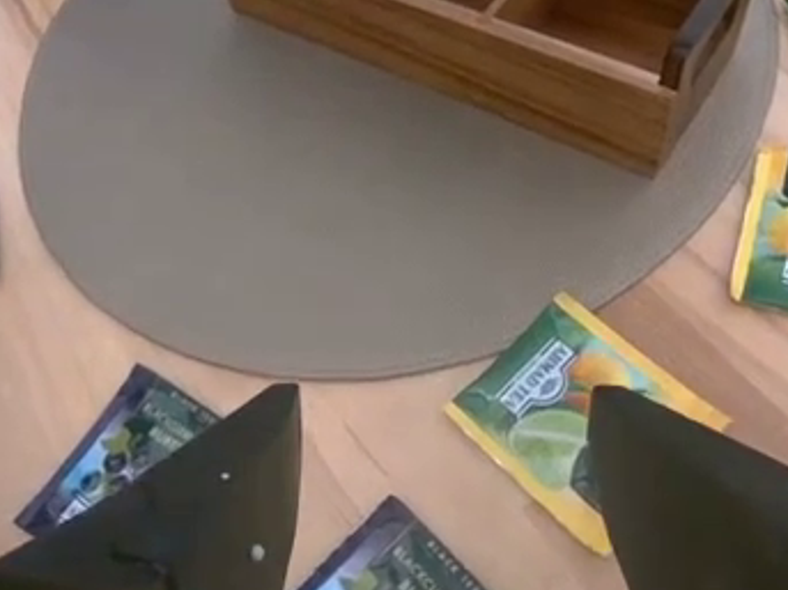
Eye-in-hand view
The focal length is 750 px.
(1) gripper has to go left to reach the wooden tray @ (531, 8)?
Options: No | Yes
Solution: No
(2) Along the tool's pointing axis, how far past the tip is the green-yellow packet @ (520, 409)?
Options: 52.3 in | 5.6 in | 11.8 in | 24.9 in
Solution: 5.6 in
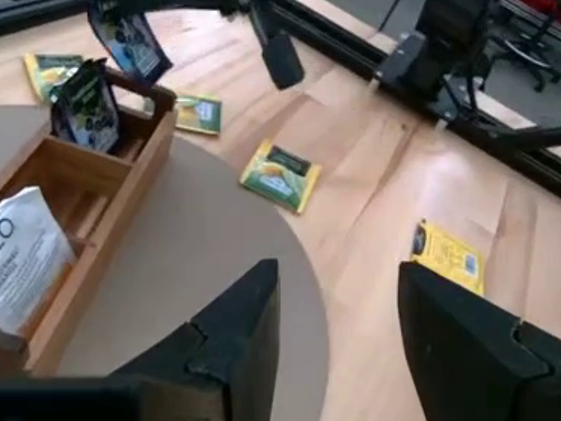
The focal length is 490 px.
(3) gripper has to go left to reach the yellow packet @ (441, 251)?
Options: Yes | No
Solution: No
(4) Along the tool's pointing axis, how far past the tip is the dark packet @ (122, 30)?
Options: 9.5 in | 17.7 in
Solution: 9.5 in
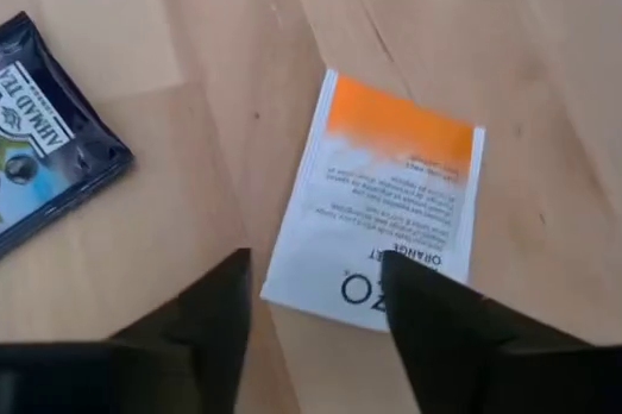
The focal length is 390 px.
(5) gripper has to go left to reach the dark blackcurrant packet @ (12, 151)?
Options: No | Yes
Solution: Yes
(6) Along the tool's pointing axis, how far past the tip is the white-and-orange tea packet @ (384, 187)?
Options: 1.3 in | 5.8 in | 3.5 in | 2.1 in
Solution: 1.3 in
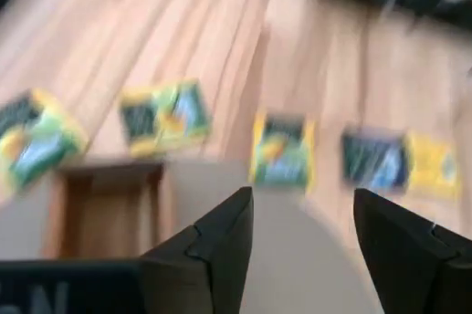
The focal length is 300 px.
(7) gripper has to go left to reach the wooden tray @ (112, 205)?
Options: No | Yes
Solution: Yes
(8) Along the tool's pointing axis, how far past the tip is the wooden tray?
Options: 8.6 in | 4.4 in
Solution: 4.4 in
